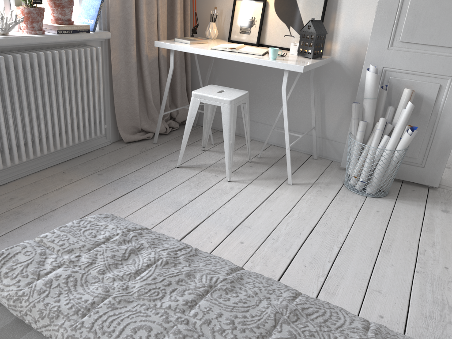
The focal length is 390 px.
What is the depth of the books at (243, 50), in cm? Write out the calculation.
Edges: (214, 46), (266, 53)
Real size ≈ 36.0 cm
Size in the image = √((266 − 214)² + (53 − 46)²) = 52 px
Depth = focal length × real size ÷ size in the image = 390 × 36.0 ÷ 52 = 270.0 cm
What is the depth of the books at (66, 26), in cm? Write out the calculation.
Edges: (43, 25), (90, 28)
Real size ≈ 28.7 cm
Size in the image = √((90 − 43)² + (28 − 25)²) = 47 px
Depth = focal length × real size ÷ size in the image = 390 × 28.7 ÷ 47 = 238.1 cm
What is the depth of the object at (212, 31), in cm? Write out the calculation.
Edges: (211, 22), (211, 39)
Real size ≈ 13.7 cm
Size in the image = 39 − 22 = 17 px
Depth = focal length × real size ÷ size in the image = 390 × 13.7 ÷ 17 = 314.3 cm
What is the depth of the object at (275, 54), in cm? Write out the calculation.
Edges: (274, 47), (274, 59)
Real size ≈ 7.6 cm
Size in the image = 59 − 47 = 12 px
Depth = focal length × real size ÷ size in the image = 390 × 7.6 ÷ 12 = 247.0 cm
